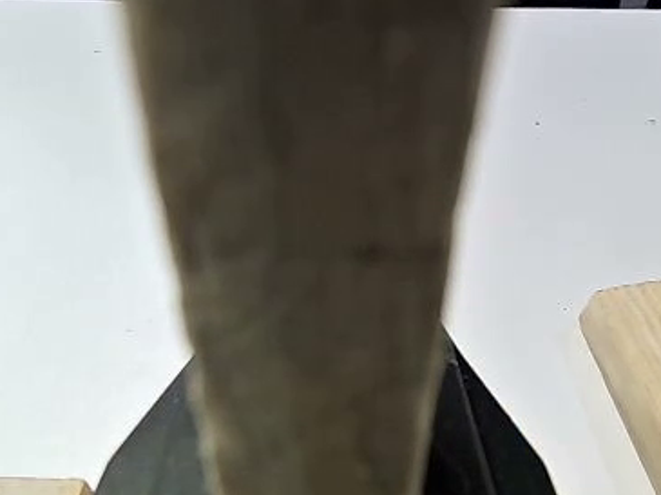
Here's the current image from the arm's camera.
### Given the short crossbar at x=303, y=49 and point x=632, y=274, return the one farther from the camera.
Point x=632, y=274

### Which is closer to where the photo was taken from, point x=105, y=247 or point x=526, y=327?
Point x=526, y=327

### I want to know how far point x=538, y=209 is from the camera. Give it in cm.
About 24.9 cm

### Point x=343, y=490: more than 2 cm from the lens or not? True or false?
True

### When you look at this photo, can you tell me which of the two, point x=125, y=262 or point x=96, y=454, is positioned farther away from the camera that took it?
Point x=125, y=262

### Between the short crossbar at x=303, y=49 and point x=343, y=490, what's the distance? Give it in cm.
About 3.7 cm

